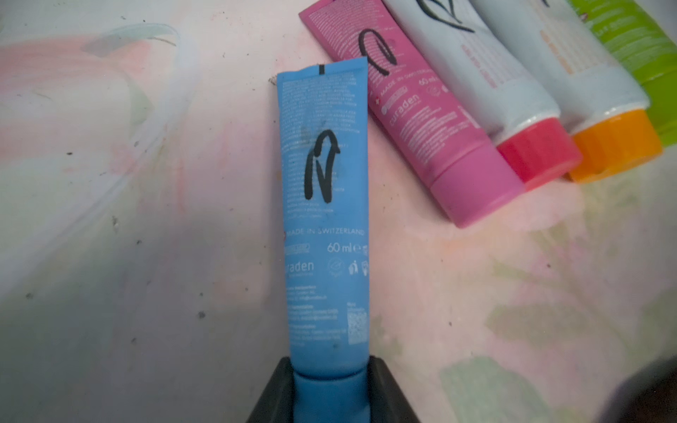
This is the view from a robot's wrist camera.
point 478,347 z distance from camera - 103 millimetres
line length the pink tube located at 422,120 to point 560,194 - 80 millimetres
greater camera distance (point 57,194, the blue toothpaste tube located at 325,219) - point 57,194
